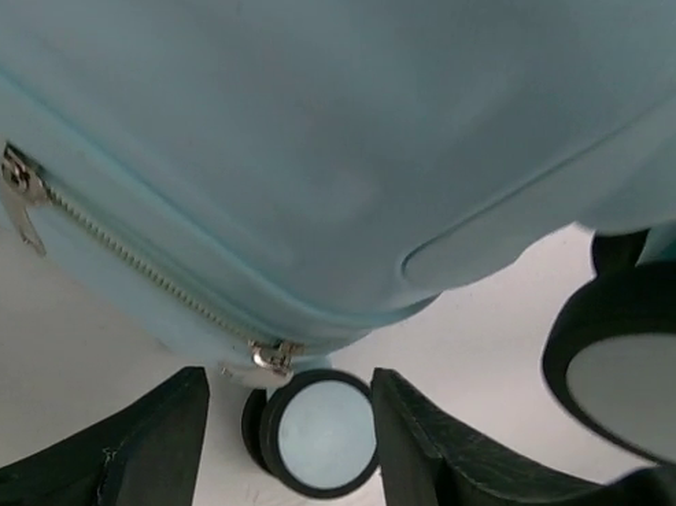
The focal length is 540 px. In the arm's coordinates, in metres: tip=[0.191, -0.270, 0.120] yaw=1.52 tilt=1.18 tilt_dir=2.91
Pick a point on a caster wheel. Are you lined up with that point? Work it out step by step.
Caster wheel: at (645, 347)
Going straight down, the gripper lands at: (286, 374)
Error right in the picture ~ 0.035 m
Error up in the picture ~ -0.005 m (measured in the arm's xy plane; from this camera angle, the point appears above the landing spot)
Picture right, in the arm's axes = (cos(yaw), sin(yaw)) = (cos(1.52), sin(1.52)) = (0.051, 0.999)
Picture up, in the arm's axes = (-sin(yaw), cos(yaw)) = (-0.999, 0.051)
Move = error right * picture right + error up * picture up = 0.035 * (0.051, 0.999) + (-0.005) * (-0.999, 0.051) = (0.007, 0.035) m
New position = tip + move = (0.191, -0.270) + (0.007, 0.035) = (0.198, -0.235) m
Length of the move = sqrt(0.007**2 + 0.035**2) = 0.036 m
Lined up (within 0.02 m)? 0.036 >= 0.02, so no
